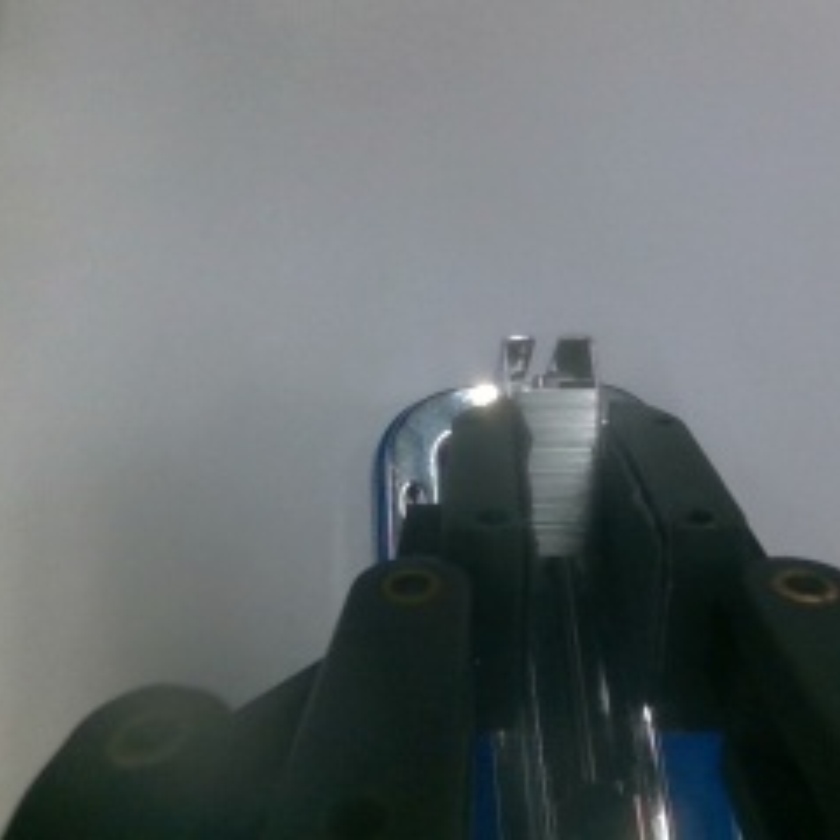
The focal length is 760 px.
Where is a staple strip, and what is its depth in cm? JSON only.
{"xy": [558, 491], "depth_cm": 9.6}
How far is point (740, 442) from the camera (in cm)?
16.0
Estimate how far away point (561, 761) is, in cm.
8.5
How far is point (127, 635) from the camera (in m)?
0.135
